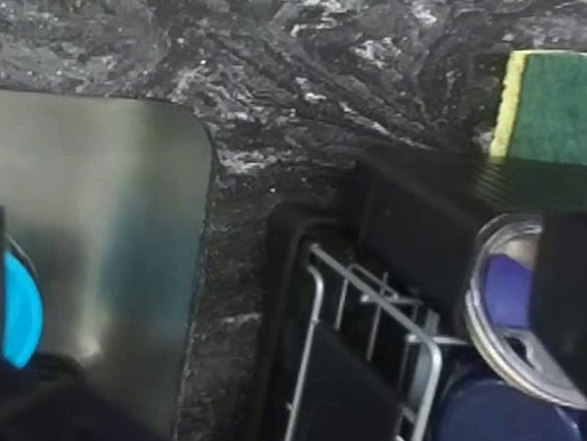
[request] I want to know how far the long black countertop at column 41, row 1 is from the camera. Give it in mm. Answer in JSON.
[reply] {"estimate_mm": 475}
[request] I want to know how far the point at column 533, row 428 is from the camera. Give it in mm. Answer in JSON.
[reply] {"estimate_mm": 468}
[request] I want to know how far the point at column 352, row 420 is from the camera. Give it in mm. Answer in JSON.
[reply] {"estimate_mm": 496}
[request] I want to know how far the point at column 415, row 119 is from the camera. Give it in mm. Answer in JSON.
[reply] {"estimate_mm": 595}
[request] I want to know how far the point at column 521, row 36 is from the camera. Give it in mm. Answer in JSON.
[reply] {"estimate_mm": 605}
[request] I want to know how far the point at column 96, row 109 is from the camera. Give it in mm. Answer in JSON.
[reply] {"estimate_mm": 644}
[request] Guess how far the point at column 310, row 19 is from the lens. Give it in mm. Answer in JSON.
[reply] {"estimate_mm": 542}
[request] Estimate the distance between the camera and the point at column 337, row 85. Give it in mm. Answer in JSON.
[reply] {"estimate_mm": 564}
